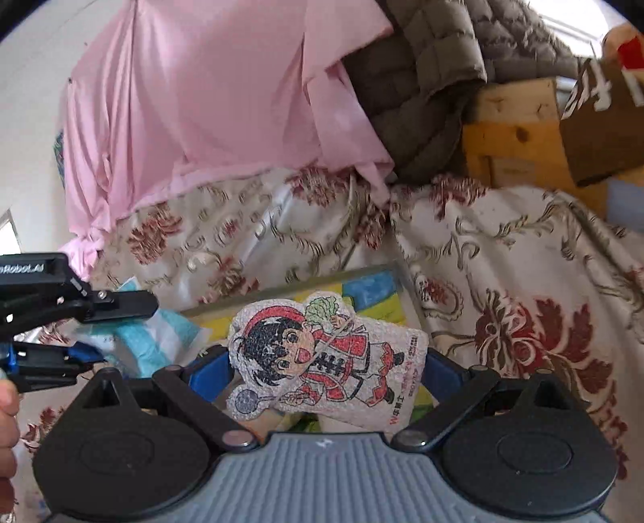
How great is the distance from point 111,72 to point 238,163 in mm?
746

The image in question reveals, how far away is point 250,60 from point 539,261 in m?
0.95

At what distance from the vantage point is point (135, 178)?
79.7 cm

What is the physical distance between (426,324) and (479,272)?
6.9 cm

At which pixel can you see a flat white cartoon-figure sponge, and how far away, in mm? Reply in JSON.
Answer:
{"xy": [322, 362], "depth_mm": 117}

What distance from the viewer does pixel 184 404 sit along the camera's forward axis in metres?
0.07

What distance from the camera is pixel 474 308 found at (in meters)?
0.26

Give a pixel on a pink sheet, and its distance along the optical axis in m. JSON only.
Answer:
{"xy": [201, 101], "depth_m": 0.759}

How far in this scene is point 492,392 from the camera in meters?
0.07

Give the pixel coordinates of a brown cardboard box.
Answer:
(596, 121)

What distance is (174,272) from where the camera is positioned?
487 mm

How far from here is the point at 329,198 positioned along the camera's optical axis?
20.86 inches

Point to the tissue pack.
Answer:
[149,338]

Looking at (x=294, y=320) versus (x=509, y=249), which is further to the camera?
(x=509, y=249)

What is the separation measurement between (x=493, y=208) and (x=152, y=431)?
36.2cm

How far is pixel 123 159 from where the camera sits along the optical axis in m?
0.76

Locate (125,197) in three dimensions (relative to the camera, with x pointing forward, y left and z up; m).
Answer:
(0.786, 0.655, 0.270)

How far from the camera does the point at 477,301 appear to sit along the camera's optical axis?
25.1 centimetres

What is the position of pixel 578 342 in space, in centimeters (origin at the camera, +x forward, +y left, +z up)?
(15.3, -18.0, -4.5)

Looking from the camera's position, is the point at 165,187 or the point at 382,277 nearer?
the point at 382,277

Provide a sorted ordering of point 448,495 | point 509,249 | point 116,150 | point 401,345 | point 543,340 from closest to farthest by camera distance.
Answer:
point 448,495, point 401,345, point 543,340, point 509,249, point 116,150
